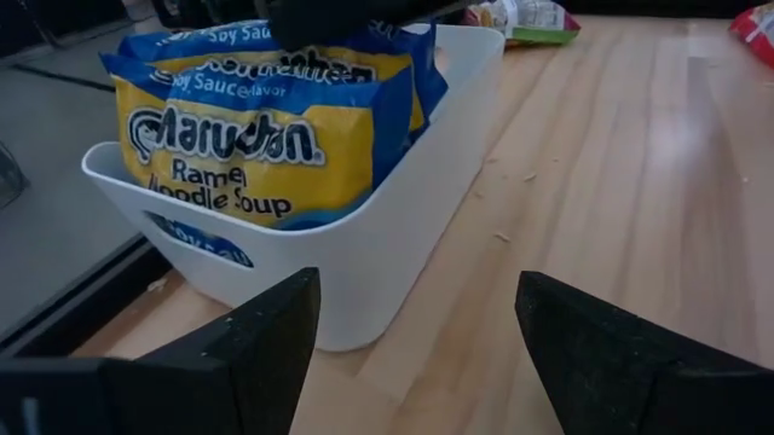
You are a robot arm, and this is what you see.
What are the camera-frame x, y, z coordinates of the yellow-blue wrapper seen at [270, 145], in inches? The axes are x right, y down, z forward. (-1.6, -1.0, 5.1)
